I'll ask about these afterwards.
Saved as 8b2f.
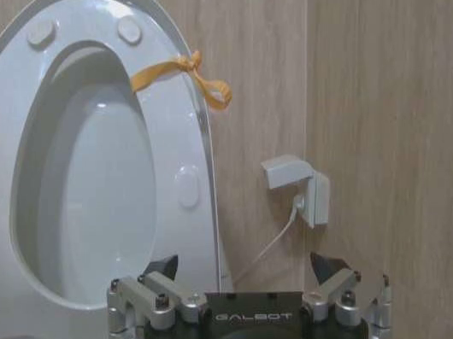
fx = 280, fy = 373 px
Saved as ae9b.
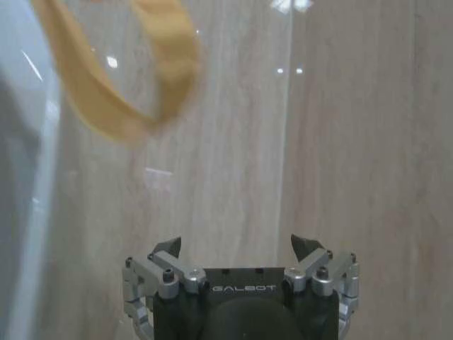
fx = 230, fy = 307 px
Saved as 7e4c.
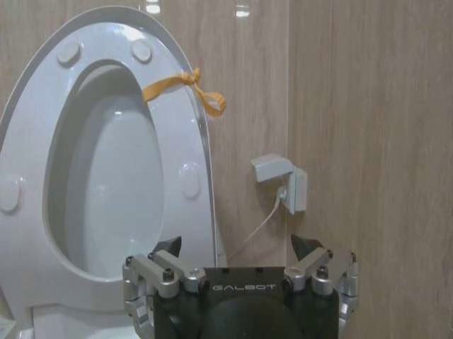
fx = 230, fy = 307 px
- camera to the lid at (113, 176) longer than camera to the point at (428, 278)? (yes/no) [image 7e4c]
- Yes.
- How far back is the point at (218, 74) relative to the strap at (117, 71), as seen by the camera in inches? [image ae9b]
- About 1.8 inches.
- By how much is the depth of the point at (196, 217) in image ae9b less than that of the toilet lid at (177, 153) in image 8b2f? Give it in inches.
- 3.1 inches.
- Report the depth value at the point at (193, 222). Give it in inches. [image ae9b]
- About 11.6 inches.
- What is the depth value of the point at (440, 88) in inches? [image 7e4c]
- About 11.1 inches.
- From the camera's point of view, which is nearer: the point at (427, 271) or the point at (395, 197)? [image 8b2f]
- The point at (427, 271).
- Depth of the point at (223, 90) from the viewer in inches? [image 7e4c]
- About 25.8 inches.
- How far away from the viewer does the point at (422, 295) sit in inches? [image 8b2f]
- About 14.5 inches.
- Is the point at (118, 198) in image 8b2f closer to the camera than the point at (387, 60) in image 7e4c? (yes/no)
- No.
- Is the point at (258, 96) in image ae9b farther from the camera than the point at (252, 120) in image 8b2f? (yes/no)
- No.
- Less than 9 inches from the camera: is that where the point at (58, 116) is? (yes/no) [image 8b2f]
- No.
